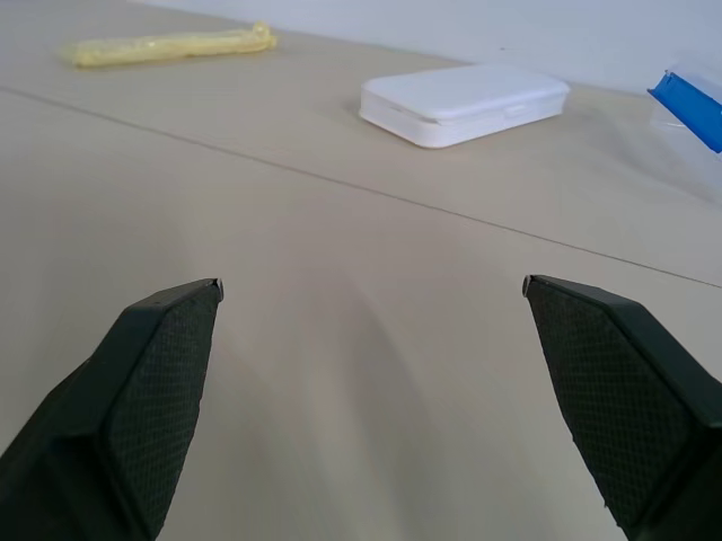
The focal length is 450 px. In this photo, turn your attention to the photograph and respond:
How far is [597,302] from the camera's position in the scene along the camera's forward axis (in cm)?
7.6

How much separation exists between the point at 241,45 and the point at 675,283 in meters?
0.42

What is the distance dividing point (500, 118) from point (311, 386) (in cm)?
26.7

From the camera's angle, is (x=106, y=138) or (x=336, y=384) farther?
(x=106, y=138)

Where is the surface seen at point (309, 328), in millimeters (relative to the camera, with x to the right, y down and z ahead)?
(-17, 21, 162)

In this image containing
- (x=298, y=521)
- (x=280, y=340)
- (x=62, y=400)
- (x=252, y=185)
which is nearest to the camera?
(x=62, y=400)

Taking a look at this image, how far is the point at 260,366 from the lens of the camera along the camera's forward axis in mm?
147

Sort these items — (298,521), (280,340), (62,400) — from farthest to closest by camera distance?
1. (280,340)
2. (298,521)
3. (62,400)

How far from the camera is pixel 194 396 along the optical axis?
8.4cm

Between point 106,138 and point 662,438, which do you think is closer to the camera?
point 662,438

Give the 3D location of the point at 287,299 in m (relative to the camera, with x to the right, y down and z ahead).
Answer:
(-0.026, 0.011, 0.173)

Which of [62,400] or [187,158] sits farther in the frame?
[187,158]

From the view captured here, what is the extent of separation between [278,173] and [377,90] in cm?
10.6

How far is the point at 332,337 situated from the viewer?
0.525ft

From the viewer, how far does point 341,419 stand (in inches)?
5.34

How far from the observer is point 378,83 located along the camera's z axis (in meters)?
0.32

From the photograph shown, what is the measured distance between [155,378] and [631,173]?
33.4 cm

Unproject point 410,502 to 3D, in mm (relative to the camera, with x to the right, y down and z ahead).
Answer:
(15, 62, 118)

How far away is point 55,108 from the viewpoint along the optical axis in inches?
12.44

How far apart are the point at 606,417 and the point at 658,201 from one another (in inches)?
10.12

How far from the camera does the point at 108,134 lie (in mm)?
285

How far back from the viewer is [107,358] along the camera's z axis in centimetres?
6.4

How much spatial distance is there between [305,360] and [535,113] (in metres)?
0.30
